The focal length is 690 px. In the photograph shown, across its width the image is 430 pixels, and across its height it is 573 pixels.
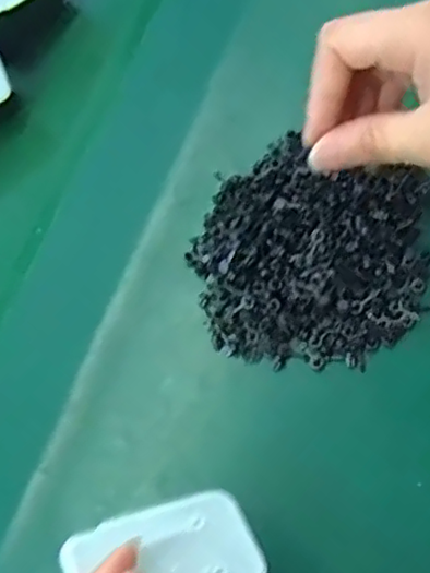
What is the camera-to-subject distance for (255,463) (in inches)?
12.66

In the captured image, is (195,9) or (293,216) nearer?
(293,216)

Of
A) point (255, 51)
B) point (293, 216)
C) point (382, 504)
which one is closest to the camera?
point (382, 504)

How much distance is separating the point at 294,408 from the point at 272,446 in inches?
0.84

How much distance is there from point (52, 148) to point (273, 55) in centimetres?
13.9

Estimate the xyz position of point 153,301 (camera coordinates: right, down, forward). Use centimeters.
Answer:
(-3.2, 0.8, 36.0)

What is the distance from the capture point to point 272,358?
13.28 inches

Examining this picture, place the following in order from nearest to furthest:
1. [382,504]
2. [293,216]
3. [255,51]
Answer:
[382,504] → [293,216] → [255,51]

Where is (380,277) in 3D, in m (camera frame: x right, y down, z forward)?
(0.082, -0.004, 0.336)

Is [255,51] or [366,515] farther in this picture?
[255,51]

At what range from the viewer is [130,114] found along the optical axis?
1.342ft

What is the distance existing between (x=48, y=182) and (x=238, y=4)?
0.508 ft

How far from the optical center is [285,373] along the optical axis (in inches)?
13.18

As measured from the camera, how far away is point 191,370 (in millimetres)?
343

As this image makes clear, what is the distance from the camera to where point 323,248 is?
0.342m

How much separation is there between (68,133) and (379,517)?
27.3 centimetres

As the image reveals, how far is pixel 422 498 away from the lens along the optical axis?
11.99 inches

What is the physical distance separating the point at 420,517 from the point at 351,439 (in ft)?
0.155

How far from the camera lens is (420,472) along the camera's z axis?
1.011 ft

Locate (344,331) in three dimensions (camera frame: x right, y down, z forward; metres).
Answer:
(0.063, 0.022, 0.331)

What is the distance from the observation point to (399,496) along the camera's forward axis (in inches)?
12.09

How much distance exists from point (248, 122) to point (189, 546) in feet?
0.765

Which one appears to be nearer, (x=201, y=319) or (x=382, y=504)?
(x=382, y=504)
